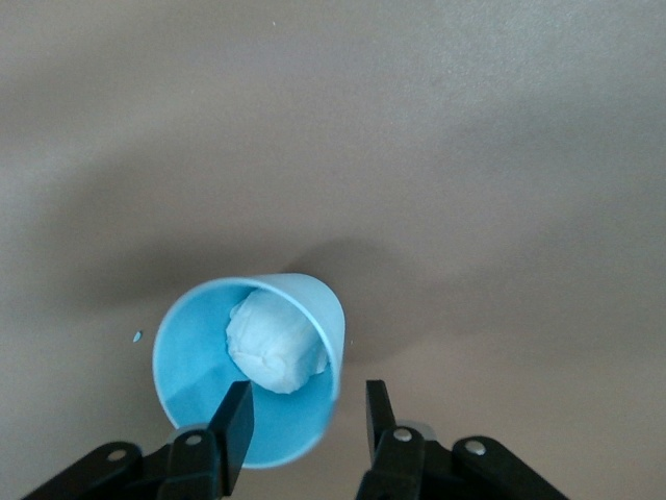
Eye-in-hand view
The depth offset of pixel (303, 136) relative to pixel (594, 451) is -0.034 m.
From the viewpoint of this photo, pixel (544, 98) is 0.201 m away.
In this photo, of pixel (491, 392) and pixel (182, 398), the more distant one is pixel (491, 392).
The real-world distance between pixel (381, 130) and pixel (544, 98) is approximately 0.083 m.
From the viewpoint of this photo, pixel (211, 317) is 0.191 m away.
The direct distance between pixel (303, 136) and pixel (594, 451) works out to 0.256 m.
